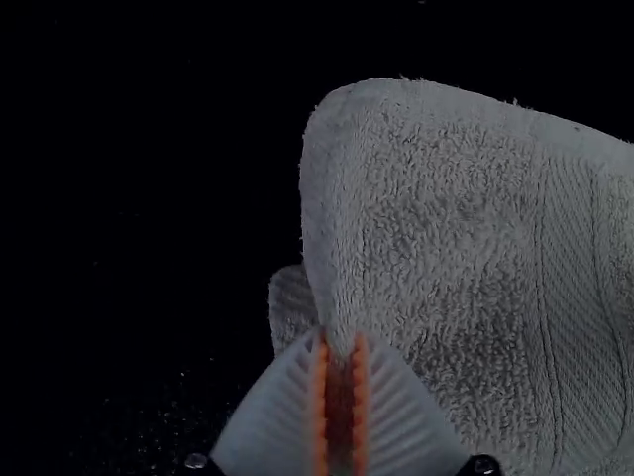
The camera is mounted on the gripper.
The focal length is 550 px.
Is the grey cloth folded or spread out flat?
Folded over

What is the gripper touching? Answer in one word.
Towel

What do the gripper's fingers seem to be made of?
Flexible plastic or rubber

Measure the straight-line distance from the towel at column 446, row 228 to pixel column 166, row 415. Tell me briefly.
Straight line: 101 mm.

